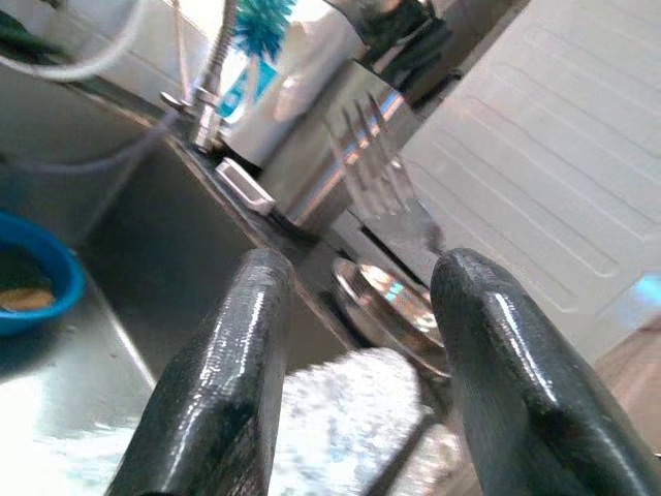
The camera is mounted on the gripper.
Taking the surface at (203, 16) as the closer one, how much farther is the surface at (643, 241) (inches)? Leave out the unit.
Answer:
3.3
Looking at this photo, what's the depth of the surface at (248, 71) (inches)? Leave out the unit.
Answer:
22.8
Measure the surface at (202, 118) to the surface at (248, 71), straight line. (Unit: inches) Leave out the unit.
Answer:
8.7
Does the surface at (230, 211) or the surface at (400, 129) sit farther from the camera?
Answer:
surface at (400, 129)
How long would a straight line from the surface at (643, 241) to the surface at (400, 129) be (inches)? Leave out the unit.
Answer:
16.7
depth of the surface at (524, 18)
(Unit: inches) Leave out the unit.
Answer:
29.0
